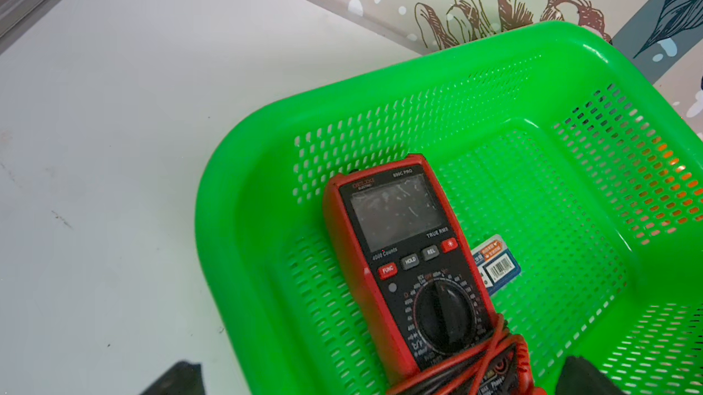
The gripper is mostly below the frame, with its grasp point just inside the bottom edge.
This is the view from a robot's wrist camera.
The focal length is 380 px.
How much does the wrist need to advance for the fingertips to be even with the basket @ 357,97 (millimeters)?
Roughly 160 millimeters ahead of the tips.
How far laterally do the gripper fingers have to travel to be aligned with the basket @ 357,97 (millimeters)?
Should be 15 millimeters left.
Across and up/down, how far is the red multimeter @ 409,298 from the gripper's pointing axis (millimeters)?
Go 16 millimeters right and 81 millimeters down.
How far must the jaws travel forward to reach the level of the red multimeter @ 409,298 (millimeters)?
Around 103 millimeters forward.
